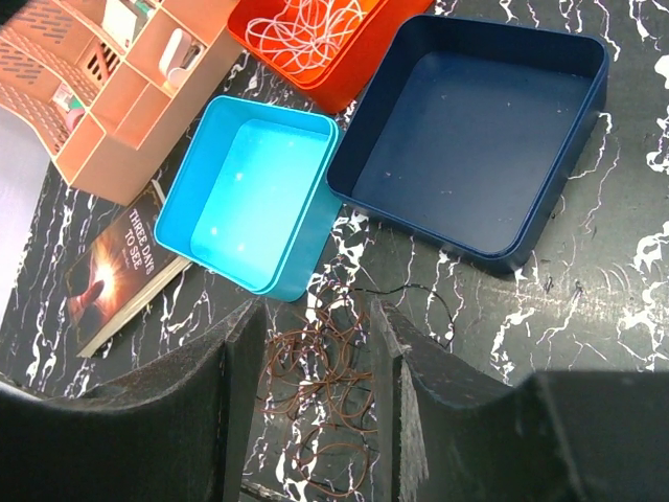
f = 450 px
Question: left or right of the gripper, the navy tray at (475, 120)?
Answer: Right.

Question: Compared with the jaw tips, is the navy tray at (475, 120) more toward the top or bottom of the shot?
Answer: Top.

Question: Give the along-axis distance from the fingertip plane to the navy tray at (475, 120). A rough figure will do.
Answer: 28cm.

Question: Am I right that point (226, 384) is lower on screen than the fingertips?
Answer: Yes.

